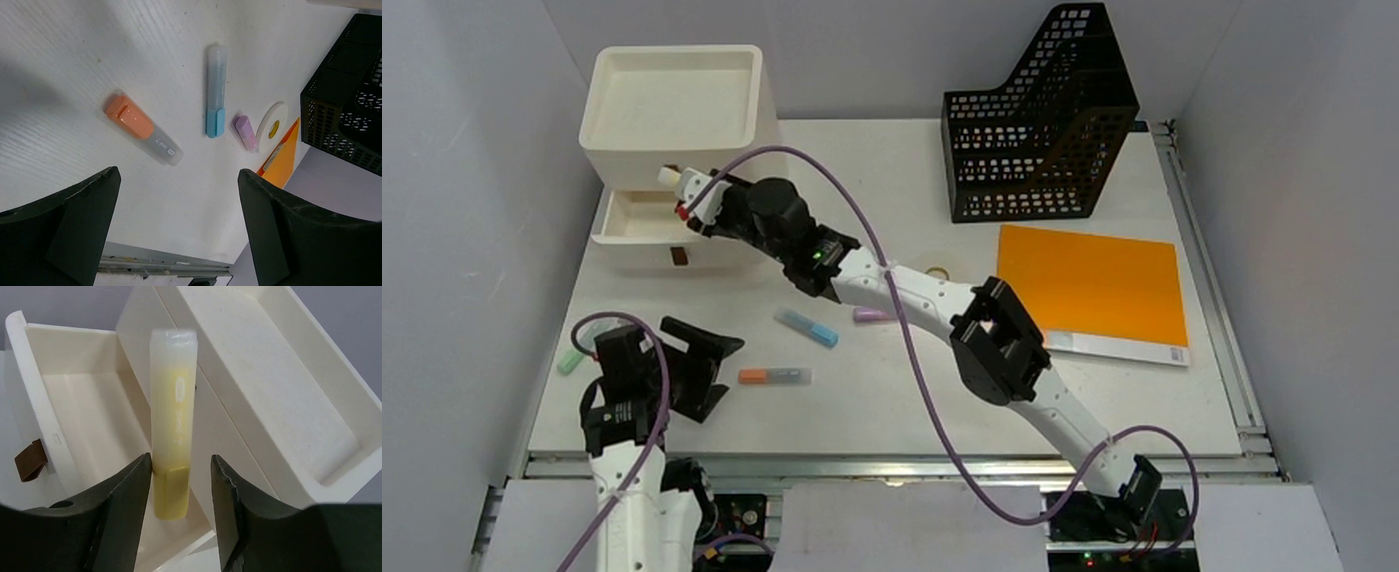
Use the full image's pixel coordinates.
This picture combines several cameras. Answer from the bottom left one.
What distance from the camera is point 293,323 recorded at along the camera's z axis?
0.327 metres

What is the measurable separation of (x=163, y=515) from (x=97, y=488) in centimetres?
6.9

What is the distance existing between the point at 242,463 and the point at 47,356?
0.224 m

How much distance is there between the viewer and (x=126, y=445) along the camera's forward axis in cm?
28.4

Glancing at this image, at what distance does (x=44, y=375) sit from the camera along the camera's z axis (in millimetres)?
272

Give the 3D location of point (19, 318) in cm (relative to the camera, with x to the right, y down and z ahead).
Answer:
(-14.6, -9.4, 21.2)

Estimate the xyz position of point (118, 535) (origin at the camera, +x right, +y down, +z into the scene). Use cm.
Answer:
(-2.6, 3.8, 8.6)

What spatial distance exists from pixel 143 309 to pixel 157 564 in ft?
0.762

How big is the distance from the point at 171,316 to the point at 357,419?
0.740 ft

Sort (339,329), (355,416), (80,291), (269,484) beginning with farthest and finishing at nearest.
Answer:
(339,329)
(80,291)
(355,416)
(269,484)

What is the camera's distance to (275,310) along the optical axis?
339mm

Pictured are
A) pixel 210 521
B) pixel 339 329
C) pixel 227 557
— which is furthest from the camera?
pixel 339 329

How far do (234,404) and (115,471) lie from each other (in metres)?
0.150

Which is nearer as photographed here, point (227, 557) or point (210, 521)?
point (227, 557)

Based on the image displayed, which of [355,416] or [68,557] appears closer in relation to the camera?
[68,557]

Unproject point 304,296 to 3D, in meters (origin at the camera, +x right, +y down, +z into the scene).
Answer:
(0.190, -0.221, 0.415)

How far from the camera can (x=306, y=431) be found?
0.218m

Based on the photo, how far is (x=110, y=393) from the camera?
0.307 m

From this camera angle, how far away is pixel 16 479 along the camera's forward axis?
282mm

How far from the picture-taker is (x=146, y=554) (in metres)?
0.235

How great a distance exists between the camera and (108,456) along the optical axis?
0.267 metres

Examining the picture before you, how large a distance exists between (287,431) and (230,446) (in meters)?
0.050

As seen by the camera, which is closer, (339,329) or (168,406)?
(168,406)
